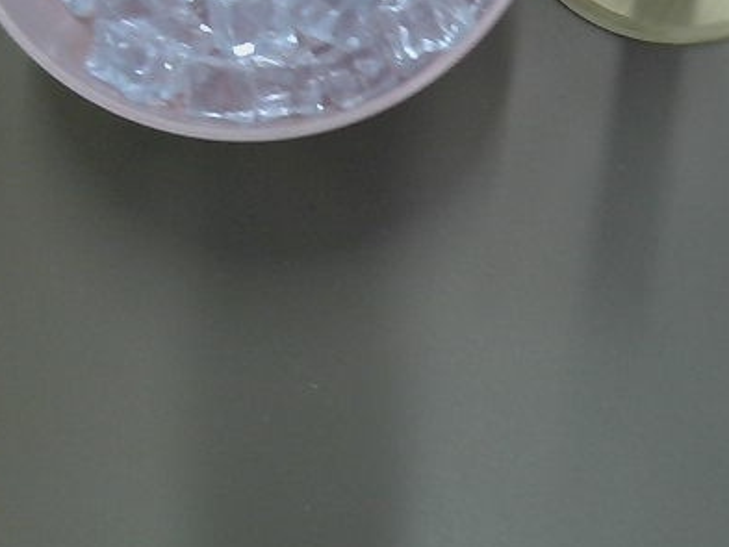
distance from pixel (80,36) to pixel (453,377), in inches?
7.8 inches
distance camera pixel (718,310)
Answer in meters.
0.353 meters
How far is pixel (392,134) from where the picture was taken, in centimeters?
36.2 centimeters
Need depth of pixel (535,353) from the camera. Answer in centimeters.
36.2 centimeters
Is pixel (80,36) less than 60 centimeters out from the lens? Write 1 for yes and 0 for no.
1
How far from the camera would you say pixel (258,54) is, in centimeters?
30.1 centimeters
